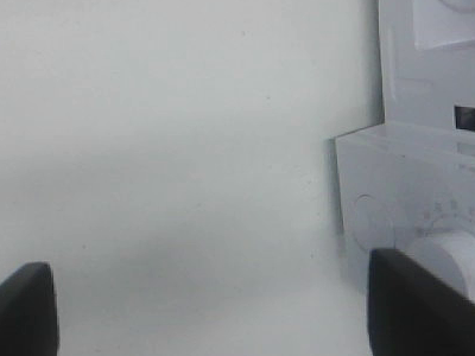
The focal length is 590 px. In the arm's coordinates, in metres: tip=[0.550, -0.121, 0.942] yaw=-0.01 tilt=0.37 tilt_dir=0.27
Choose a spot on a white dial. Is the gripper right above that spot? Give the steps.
White dial: pixel (454, 268)
Where the gripper would land: (60, 108)
Offset right in the image ≈ 0.139 m
Offset up in the image ≈ -0.052 m
Image right, in the arm's axes = (cos(yaw), sin(yaw)) = (cos(-0.01), sin(-0.01)) = (1.000, -0.010)
Image up, in the arm's axes = (-sin(yaw), cos(yaw)) = (0.010, 1.000)
Move = offset right * image right + offset up * image up = 0.139 * (1.000, -0.010) + (-0.052) * (0.010, 1.000) = (0.138, -0.053) m
Target = tip + move = (0.550, -0.121) + (0.138, -0.053) = (0.688, -0.174) m
Distance to move = sqrt(0.138^2 + (-0.053)^2) = 0.148 m
Lined up (within 0.02 m)? 0.148 >= 0.02, so no
